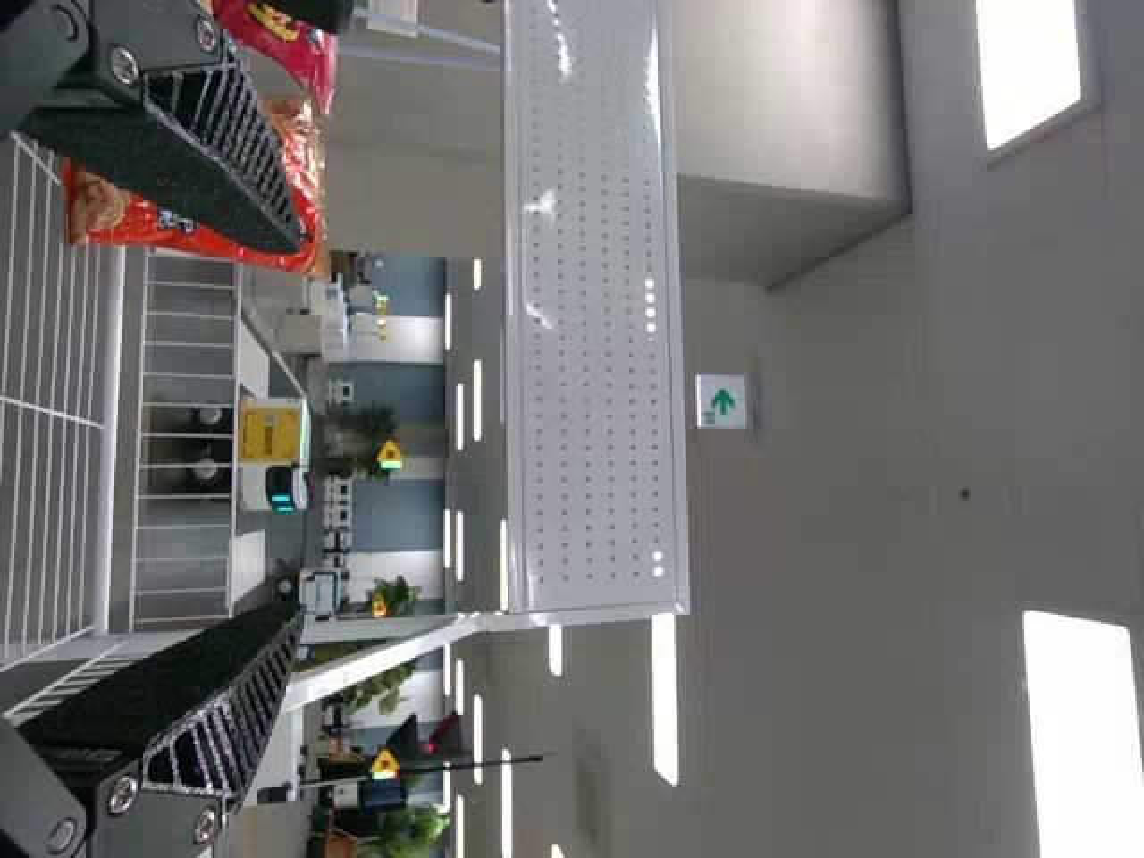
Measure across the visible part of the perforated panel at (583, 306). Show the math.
True span ≈ 18.9 cm
Endpoints: (506, 308), (679, 305)
Apparent span = √((679 − 506)² + (308 − 305)²) = 173 px
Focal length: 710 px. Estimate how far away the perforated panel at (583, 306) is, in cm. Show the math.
Depth = focal length × true span / apparent span = 710 × 18.9 / 173 = 77.6 cm
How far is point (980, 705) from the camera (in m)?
1.775
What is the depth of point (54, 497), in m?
0.515
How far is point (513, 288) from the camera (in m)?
0.705
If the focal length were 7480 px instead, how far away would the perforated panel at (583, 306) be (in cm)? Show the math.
Depth = focal length × true span / apparent span = 7480 × 18.9 / 173 = 817.2 cm
